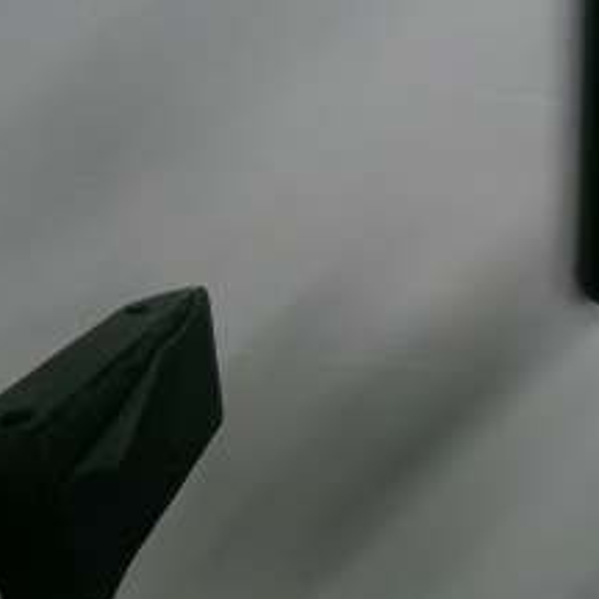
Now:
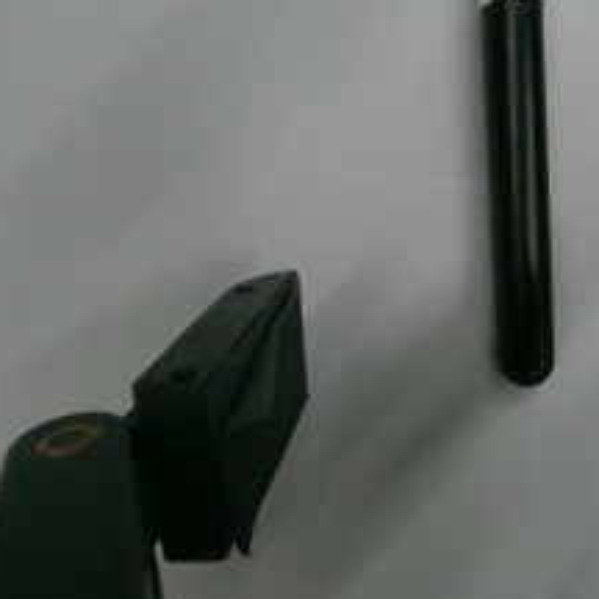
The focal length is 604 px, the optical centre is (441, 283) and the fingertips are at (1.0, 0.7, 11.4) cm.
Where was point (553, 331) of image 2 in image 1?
out of view
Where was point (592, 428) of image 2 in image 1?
out of view
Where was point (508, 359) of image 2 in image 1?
[589, 280]
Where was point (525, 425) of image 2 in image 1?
out of view
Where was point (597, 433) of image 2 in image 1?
out of view
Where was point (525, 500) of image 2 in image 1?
[594, 419]
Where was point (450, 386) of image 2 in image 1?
[526, 303]
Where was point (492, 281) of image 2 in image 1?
[578, 206]
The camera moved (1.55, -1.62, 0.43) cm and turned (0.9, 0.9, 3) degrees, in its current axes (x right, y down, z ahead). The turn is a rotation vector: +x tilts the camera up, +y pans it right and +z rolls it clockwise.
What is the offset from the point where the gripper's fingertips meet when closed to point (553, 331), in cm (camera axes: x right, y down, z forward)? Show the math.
Same point in image 1: out of view, so can't triangulate
Estimated depth ~ 12.3 cm
Right of the camera = (x - centre x) * depth / focal length = (553 - 441) * 12.3 / 604 = 2.3 cm
Down from the camera = (y - centre y) * depth / focal length = (331 - 283) * 12.3 / 604 = 1.0 cm
Offset = (right, down, depth) - fingertips = (2.3, 1.0, 12.3) - (1.0, 0.7, 11.4) = (1.3, 0.3, 0.9) cm
Would closing now pinch that exact spot? maybe
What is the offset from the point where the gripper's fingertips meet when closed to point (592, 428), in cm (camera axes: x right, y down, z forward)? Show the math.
Same point in image 1: out of view, so can't triangulate
Estimated depth ~ 13.4 cm
Right of the camera = (x - centre x) * depth / focal length = (592 - 441) * 13.4 / 604 = 3.4 cm
Down from the camera = (y - centre y) * depth / focal length = (428 - 283) * 13.4 / 604 = 3.2 cm
Offset = (right, down, depth) - fingertips = (3.4, 3.2, 13.4) - (1.0, 0.7, 11.4) = (2.4, 2.5, 2.0) cm
Would closing now pinch that exact spot? no
